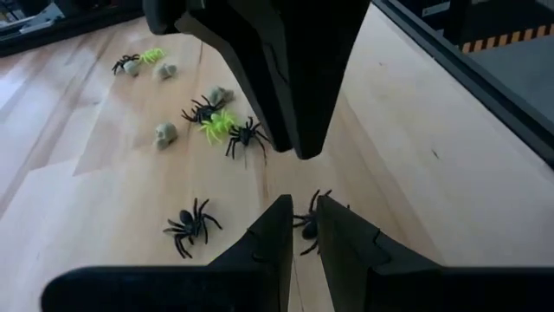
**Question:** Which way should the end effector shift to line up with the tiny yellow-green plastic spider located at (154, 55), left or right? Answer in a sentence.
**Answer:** Horizontally, the tiny yellow-green plastic spider located at (154, 55) is offset from the gripper to the left.

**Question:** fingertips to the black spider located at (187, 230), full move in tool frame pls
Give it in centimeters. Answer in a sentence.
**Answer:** The hand-frame displacement from the fingertips to the black spider located at (187, 230) is 5.8 centimeters to the left, 2.9 centimeters down and 2.8 centimeters forward.

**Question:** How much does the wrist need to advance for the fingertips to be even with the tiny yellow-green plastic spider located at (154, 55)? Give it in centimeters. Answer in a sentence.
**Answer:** Along the gripper's pointing direction, the tiny yellow-green plastic spider located at (154, 55) lies ahead of the fingertips by 21.6 centimeters.

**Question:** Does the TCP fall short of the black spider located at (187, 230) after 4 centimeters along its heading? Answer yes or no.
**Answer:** No

